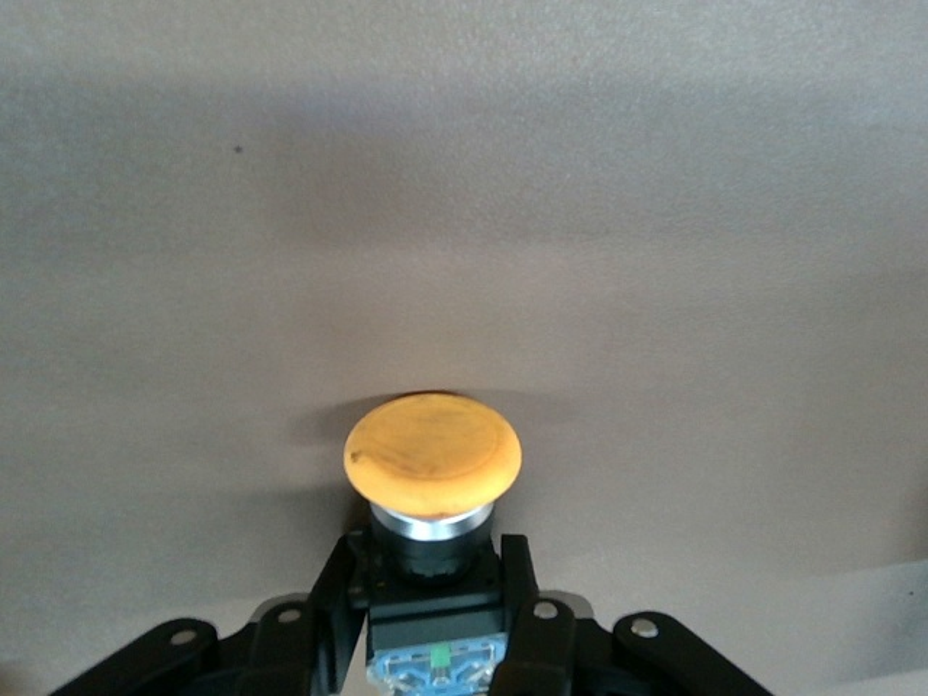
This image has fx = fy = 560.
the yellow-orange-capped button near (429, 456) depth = 12.3 centimeters
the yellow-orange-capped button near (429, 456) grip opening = 4.0 centimeters
